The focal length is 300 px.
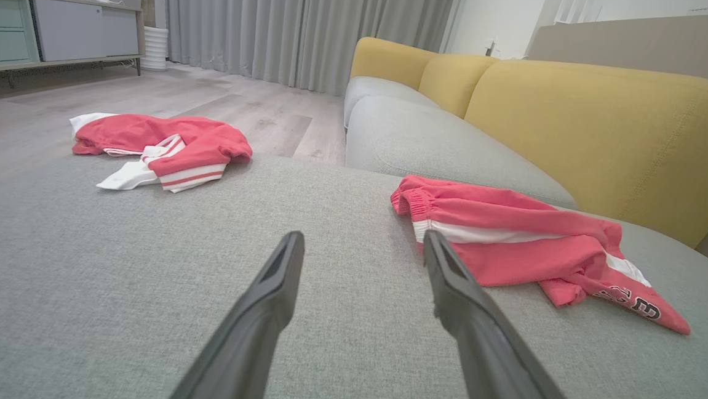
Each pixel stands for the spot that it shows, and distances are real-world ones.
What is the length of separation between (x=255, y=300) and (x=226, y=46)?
405.1 cm

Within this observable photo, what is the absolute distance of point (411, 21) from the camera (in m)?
3.408

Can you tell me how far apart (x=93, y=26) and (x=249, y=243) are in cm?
256.4

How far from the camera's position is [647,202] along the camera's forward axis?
2.135 ft

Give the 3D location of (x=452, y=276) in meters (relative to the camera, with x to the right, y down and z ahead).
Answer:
(0.027, 0.021, 0.081)

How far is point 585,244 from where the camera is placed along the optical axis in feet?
0.873

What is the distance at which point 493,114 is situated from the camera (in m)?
1.351

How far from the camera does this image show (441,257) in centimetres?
8.9

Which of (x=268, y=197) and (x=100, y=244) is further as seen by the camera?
(x=268, y=197)

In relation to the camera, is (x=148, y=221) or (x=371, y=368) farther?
(x=148, y=221)

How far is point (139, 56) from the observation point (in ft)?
8.084

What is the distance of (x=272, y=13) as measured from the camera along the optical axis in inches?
131.07

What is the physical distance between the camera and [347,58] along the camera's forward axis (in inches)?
139.56

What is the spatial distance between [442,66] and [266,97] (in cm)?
150.3

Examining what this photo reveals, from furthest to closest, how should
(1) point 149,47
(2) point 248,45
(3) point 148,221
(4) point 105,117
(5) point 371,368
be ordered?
(2) point 248,45 → (1) point 149,47 → (4) point 105,117 → (3) point 148,221 → (5) point 371,368

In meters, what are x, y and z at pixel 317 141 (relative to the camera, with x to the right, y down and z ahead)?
(-0.221, -0.352, 1.864)

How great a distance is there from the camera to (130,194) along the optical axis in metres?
0.290

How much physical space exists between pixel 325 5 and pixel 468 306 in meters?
3.886

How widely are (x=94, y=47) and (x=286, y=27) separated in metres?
1.930

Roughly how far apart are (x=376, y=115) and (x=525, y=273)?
0.937 metres

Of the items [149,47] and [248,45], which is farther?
[248,45]

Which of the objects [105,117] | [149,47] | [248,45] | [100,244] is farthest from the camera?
[248,45]

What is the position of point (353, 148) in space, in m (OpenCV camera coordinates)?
(0.000, -0.171, 1.022)
